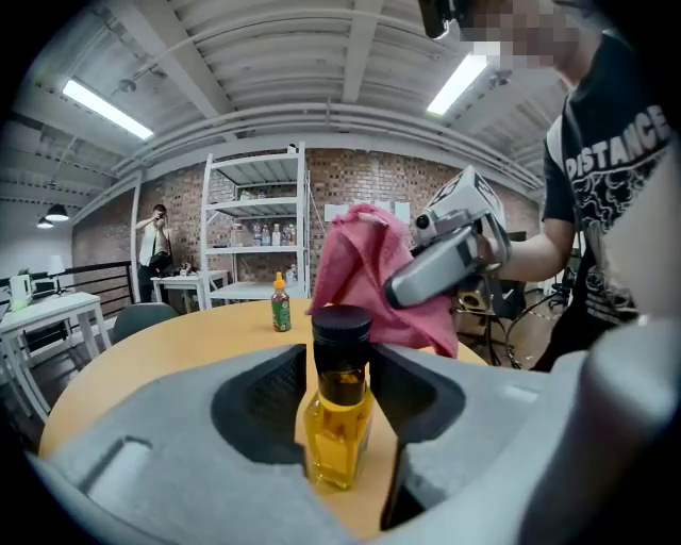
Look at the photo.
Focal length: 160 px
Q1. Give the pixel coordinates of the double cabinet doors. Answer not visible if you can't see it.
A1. not visible

